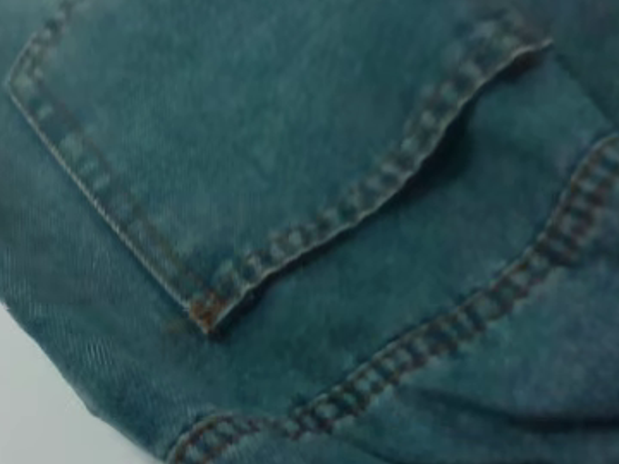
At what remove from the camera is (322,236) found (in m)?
0.26

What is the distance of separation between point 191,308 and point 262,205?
33mm

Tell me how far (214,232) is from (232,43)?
0.202 ft

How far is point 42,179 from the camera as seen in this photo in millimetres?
290

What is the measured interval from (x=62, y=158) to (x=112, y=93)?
24 mm

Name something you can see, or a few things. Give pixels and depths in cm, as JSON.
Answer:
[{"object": "pocket", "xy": [257, 91], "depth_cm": 28.6}]

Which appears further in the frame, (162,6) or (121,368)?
(162,6)

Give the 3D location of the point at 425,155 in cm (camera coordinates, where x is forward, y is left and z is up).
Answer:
(26.1, -2.8, 1.9)

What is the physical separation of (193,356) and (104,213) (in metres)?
0.05

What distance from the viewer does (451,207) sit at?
25.5 cm

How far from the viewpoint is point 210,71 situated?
0.965 ft

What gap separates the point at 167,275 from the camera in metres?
0.26

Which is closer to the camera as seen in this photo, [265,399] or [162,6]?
[265,399]

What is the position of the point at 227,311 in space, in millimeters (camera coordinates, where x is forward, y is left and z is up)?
(254, 20, -20)

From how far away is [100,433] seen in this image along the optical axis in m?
0.25

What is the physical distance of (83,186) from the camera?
0.28 m

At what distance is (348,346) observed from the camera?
0.24 m
